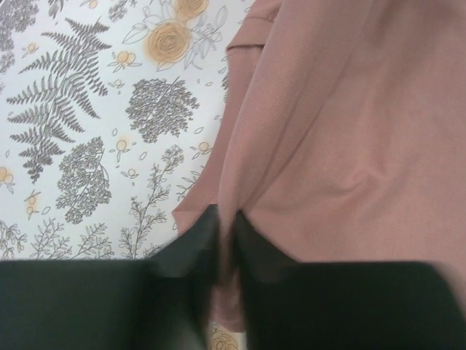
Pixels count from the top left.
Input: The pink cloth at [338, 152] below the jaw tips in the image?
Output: No.
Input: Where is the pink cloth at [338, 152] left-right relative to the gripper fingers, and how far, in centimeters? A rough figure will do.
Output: 7 cm right.
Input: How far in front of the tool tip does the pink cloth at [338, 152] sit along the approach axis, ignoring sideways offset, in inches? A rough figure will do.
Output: About 2 in.
